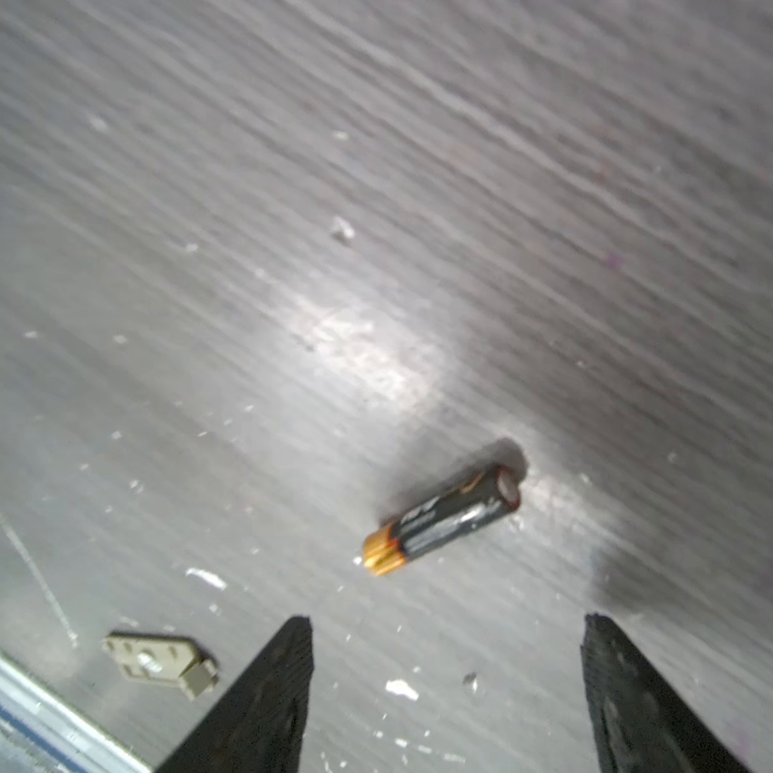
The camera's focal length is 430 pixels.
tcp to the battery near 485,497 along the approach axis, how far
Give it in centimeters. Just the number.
1.1

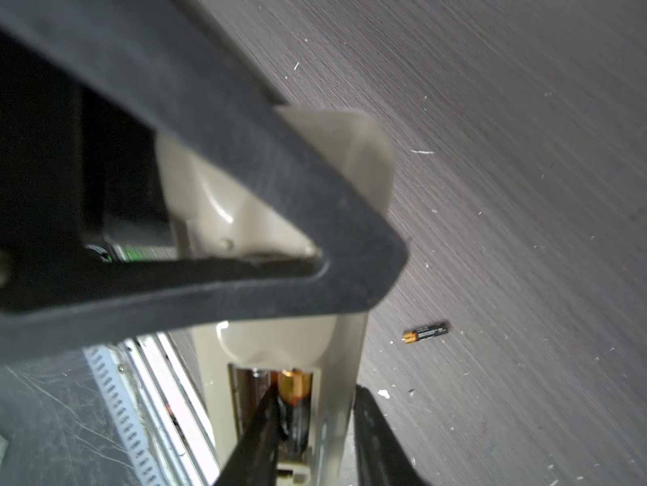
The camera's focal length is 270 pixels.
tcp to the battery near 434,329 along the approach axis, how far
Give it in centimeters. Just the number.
14.3

